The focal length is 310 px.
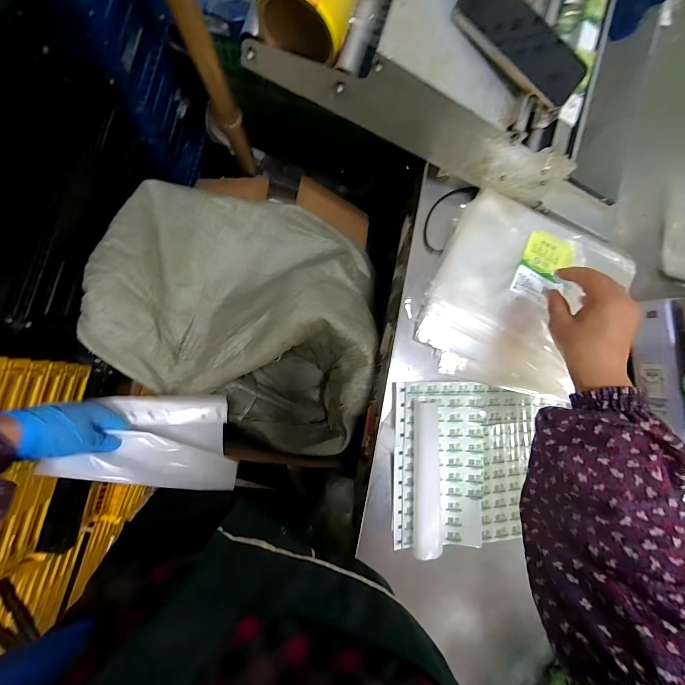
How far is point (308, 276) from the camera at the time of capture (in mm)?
520

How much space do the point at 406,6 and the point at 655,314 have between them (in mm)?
524

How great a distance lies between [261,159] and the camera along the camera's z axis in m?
0.716

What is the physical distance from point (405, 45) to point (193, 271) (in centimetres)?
45.8

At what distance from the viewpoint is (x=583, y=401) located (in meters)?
0.307

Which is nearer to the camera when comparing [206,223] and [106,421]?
[106,421]

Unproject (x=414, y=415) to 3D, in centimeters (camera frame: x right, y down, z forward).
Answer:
(10.0, 10.0, 42.7)

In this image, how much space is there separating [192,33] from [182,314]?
0.378 meters

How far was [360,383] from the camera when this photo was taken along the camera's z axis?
50.0 centimetres

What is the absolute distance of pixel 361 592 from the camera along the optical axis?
8.07 inches

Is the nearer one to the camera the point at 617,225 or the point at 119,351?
the point at 119,351

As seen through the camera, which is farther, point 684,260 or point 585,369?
point 684,260

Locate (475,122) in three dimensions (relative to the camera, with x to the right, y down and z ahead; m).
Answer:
(0.158, -0.262, 0.368)

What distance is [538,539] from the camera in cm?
31.4

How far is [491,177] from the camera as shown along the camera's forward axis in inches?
17.49

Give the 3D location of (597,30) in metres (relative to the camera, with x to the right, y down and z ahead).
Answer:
(0.320, -0.392, 0.389)

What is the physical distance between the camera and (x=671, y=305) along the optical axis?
1.446 feet

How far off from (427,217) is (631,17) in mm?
450

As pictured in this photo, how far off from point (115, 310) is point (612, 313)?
618 millimetres

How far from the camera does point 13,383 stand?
1.663 ft

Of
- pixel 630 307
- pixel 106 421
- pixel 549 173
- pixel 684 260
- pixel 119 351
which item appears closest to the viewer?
pixel 630 307

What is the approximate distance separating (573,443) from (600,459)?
0.077 feet

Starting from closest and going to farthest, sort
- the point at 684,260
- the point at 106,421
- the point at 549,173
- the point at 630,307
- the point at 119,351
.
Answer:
the point at 630,307 < the point at 106,421 < the point at 549,173 < the point at 119,351 < the point at 684,260
